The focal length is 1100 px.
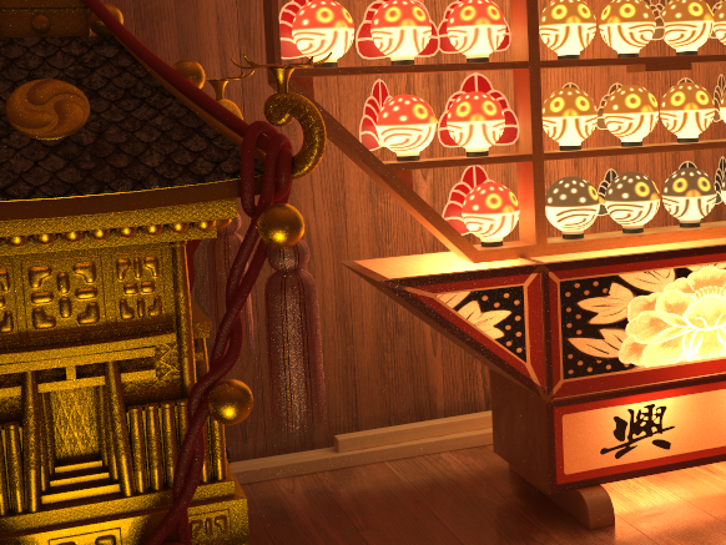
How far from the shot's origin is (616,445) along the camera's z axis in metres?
2.61

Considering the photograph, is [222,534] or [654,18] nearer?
[222,534]

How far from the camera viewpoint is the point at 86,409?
141 centimetres

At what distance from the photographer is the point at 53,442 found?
1389 millimetres

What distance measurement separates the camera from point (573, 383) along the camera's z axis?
256 centimetres

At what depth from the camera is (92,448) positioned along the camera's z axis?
1419 millimetres

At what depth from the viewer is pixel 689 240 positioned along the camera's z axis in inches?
108

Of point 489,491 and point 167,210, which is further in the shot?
point 489,491

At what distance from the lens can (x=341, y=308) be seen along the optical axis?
3.17m

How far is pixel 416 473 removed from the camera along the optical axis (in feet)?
9.91

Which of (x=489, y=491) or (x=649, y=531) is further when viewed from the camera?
(x=489, y=491)

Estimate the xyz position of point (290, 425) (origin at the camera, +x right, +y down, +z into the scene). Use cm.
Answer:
(-8, 18, 131)

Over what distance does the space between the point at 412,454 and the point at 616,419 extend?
2.42 ft

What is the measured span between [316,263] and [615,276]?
93 centimetres

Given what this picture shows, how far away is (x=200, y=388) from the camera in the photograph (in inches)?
51.6

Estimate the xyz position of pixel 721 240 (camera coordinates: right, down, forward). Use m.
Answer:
(1.00, -0.09, 2.99)

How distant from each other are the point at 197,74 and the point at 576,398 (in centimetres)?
150

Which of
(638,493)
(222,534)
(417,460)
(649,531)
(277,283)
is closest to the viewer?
(277,283)

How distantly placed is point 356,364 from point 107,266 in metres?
1.88

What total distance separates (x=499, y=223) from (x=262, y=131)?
4.47 ft

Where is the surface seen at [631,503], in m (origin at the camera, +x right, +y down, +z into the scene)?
(0.66, 0.57, 2.68)

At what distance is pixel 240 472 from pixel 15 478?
1716 millimetres

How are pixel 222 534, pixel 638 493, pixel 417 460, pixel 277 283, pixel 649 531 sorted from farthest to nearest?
pixel 417 460 → pixel 638 493 → pixel 649 531 → pixel 222 534 → pixel 277 283
